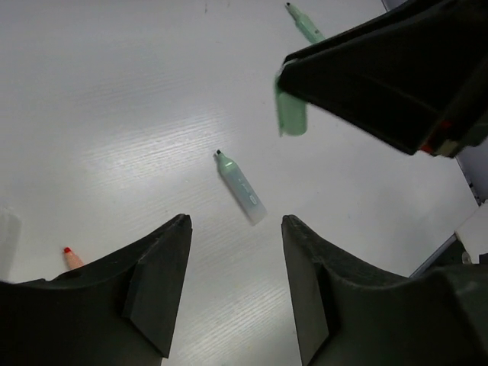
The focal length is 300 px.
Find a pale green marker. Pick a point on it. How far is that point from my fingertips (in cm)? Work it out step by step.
Where the fingertips would meet: pixel (234, 219), depth ≈ 14.9 cm
Pale green marker: pixel (240, 188), depth ≈ 37.4 cm
Forward = object depth - fingertip depth = 37.4 - 14.9 = 22.5 cm
Right of the fingertips ≈ -0.1 cm
Down from the fingertips ≈ -1.5 cm
Total distance = √(forward² + right² + down²) = √(22.5² + (-0.1)² + (-1.5)²) = 22.6 cm
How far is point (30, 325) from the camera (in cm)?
4.8
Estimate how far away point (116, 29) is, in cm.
35.4
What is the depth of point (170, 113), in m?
0.362
